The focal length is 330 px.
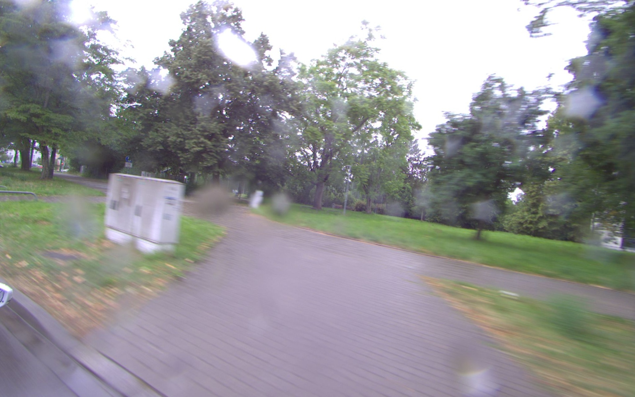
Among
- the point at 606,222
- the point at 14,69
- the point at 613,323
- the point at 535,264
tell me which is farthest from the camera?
the point at 606,222

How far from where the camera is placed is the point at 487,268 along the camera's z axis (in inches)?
310

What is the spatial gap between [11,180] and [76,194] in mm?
7600

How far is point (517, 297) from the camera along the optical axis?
16.7 feet

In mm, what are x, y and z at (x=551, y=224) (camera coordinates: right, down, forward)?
(26067, 1887, 36646)

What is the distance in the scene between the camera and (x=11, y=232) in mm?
6543

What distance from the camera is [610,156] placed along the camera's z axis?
43.3ft

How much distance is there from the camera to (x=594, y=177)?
593 inches

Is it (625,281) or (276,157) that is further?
(276,157)

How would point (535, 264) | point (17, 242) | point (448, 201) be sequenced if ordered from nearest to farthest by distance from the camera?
point (17, 242)
point (535, 264)
point (448, 201)

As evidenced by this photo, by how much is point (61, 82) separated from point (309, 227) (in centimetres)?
1910

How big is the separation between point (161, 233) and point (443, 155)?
13227mm

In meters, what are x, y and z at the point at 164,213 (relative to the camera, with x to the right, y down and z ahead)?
(-2.74, 0.11, 5.79)

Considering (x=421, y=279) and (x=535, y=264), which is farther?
(x=535, y=264)

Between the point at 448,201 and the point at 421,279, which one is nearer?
the point at 421,279

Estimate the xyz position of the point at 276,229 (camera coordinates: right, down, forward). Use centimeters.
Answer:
(-142, 71, 1083)

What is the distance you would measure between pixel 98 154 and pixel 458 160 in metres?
46.3

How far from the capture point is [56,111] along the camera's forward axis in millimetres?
20034

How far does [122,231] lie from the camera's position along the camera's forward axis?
645 centimetres

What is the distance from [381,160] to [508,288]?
36.8 meters

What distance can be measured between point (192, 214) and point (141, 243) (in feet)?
21.4

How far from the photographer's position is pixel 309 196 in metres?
53.6

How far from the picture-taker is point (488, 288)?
5694 millimetres
